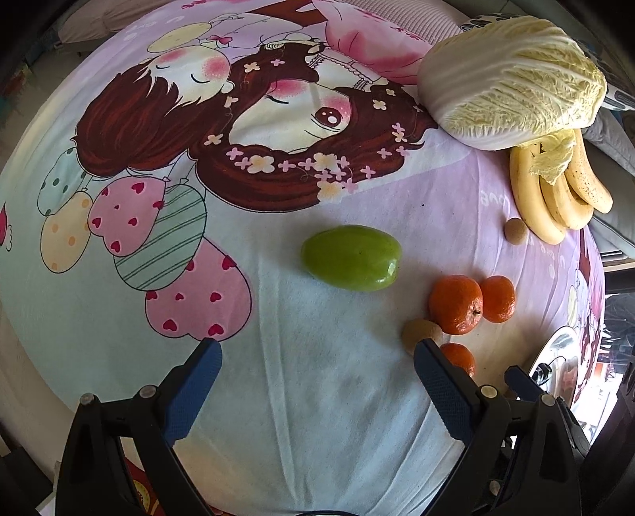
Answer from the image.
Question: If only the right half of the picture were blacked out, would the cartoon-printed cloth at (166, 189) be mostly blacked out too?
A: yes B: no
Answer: B

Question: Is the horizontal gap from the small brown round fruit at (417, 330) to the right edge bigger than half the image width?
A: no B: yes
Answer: A

